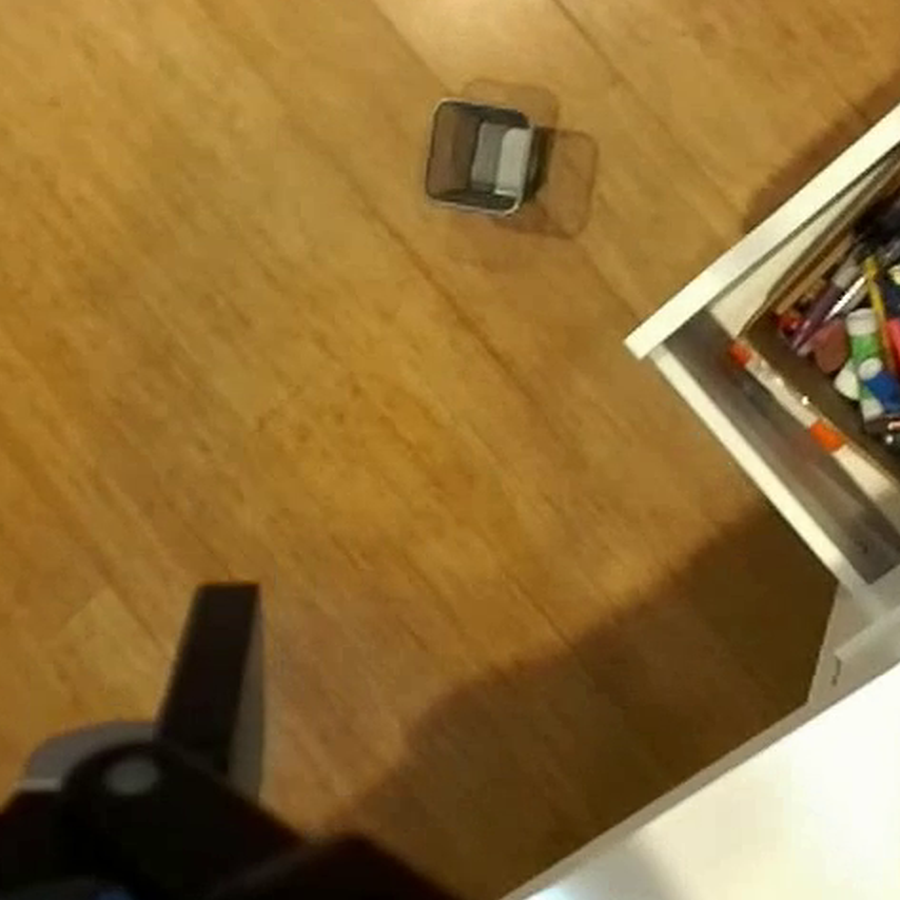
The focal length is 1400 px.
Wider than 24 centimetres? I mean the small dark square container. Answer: no
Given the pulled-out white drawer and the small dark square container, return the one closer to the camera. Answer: pulled-out white drawer
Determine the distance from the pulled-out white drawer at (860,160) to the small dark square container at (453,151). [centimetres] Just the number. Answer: 58.0
